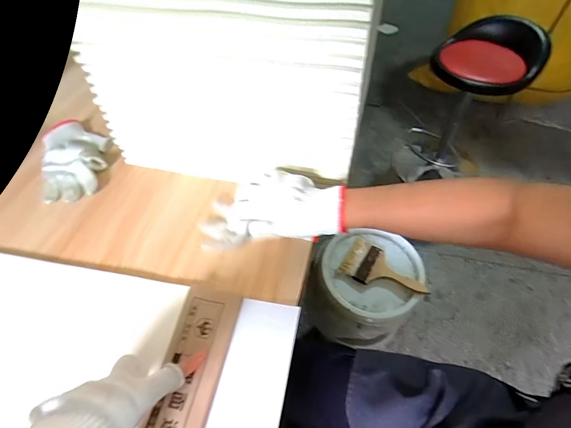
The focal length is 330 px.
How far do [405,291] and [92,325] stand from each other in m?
0.624

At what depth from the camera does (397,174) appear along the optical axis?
1.586 meters

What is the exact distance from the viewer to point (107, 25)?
1.296 ft

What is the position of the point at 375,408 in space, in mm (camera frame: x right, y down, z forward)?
(113, 244, 408)

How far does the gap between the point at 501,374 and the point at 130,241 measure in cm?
126.2

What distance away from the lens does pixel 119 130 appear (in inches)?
19.97

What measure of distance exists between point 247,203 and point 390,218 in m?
0.176

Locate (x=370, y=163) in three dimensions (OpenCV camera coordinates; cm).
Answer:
(44.5, -26.5, 170.0)

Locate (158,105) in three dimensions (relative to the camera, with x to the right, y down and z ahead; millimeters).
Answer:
(-183, -157, 469)

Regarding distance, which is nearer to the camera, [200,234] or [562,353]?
[200,234]

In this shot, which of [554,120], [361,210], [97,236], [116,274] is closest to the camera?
[361,210]

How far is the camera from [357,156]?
165.3cm

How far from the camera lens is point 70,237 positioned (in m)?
0.466

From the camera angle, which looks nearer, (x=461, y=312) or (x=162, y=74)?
(x=162, y=74)

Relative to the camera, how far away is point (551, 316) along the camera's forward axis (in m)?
1.088

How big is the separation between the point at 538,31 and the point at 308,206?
1497 millimetres

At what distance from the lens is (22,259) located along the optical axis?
439mm

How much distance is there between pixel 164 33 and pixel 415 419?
1.832 ft

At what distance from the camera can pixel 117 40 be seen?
0.407 meters

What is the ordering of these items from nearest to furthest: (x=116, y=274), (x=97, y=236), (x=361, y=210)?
(x=361, y=210) → (x=116, y=274) → (x=97, y=236)

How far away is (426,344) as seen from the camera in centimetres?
116.0

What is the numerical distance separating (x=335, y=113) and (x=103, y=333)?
0.382m

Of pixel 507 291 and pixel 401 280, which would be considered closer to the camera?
pixel 401 280
